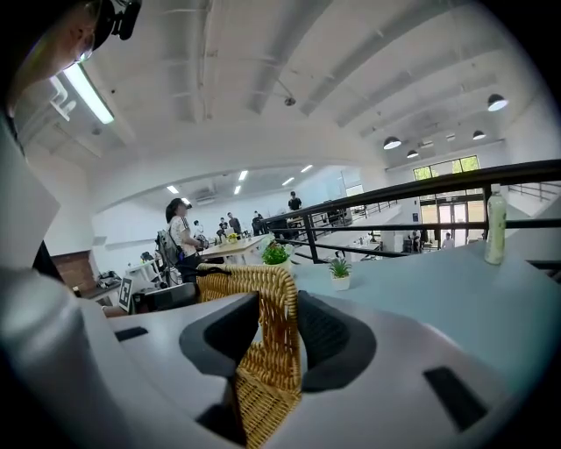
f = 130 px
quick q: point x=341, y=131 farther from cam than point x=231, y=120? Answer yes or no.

Yes

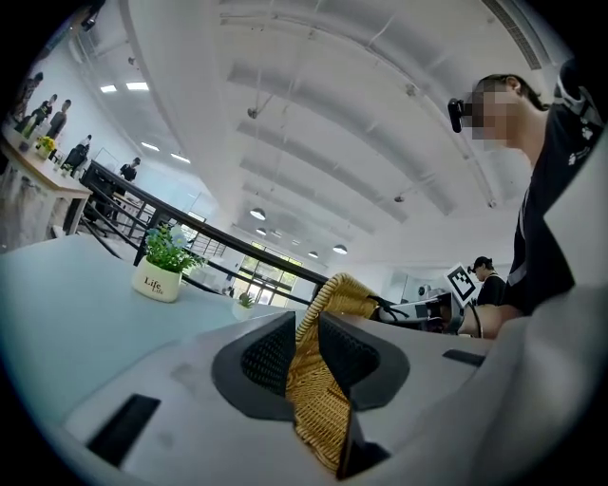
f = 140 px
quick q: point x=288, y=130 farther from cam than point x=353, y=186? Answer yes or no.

No

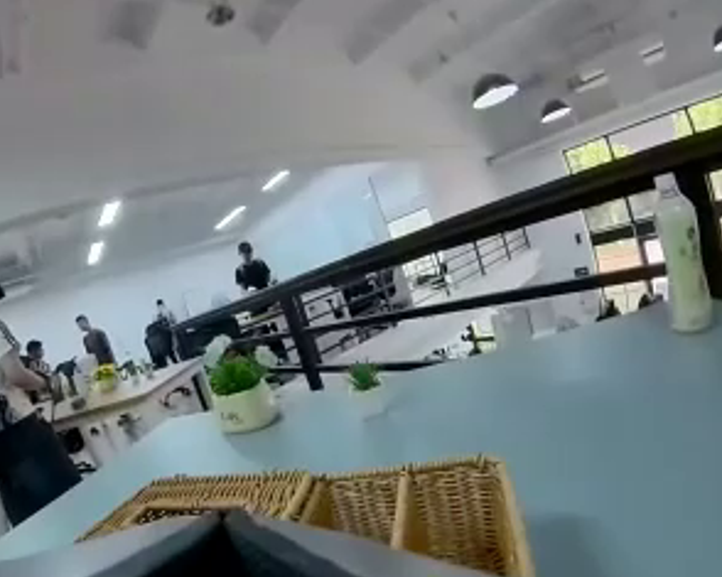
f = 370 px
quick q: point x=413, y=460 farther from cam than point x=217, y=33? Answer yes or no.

No

